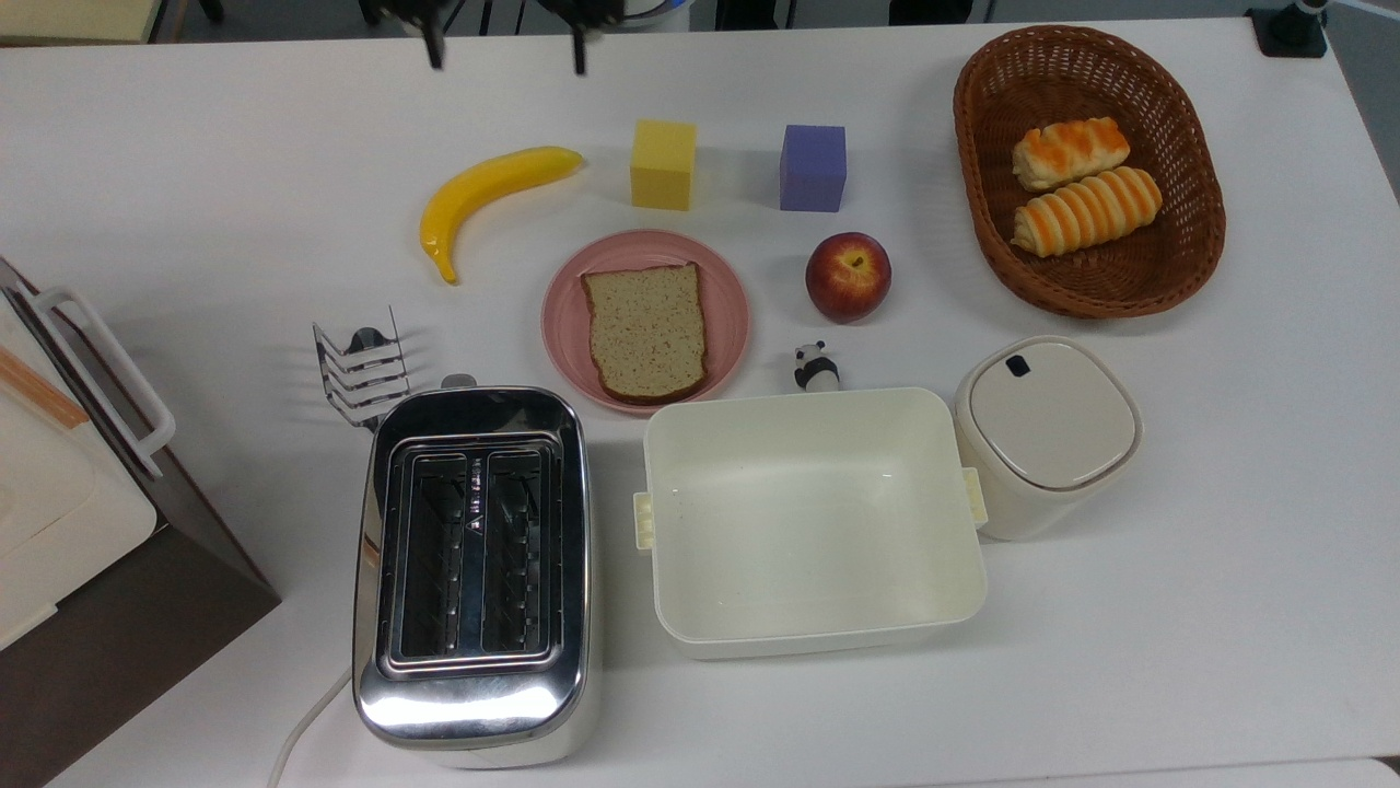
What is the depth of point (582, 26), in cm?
60.2
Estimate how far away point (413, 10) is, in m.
0.593
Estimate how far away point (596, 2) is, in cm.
58.5
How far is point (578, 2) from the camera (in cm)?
60.2
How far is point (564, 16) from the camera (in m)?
0.596
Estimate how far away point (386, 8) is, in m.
0.592
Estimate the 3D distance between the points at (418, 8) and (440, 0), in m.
0.020
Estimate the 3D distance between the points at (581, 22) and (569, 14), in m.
0.009
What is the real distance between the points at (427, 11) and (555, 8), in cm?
8.0
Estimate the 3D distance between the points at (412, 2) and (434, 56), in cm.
4.4
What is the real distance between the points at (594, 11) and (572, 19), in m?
0.014
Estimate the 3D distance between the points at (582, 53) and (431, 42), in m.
0.095
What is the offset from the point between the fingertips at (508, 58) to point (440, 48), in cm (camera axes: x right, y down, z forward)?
-4.3, -0.4, -0.7
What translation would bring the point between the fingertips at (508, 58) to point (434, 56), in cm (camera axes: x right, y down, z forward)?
-4.4, 0.4, -1.5
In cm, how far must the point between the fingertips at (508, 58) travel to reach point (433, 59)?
4.8
